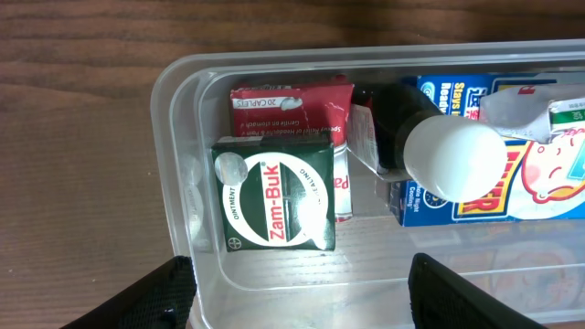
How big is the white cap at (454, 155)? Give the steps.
Physical size: about 2.9 cm
Endpoints: (441, 197), (467, 119)
Size in the image = sqrt((467 - 441)^2 + (197 - 119)^2) = 82 px
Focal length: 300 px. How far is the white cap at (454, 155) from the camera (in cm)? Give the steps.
Depth = focal length * physical size / size in the image = 300 * 2.9 / 82 = 10.6 cm
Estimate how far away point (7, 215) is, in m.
0.219
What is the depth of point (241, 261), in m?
0.243
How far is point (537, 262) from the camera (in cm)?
26.4
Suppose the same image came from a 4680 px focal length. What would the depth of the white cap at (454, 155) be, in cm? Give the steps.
Depth = focal length * physical size / size in the image = 4680 * 2.9 / 82 = 165.5 cm
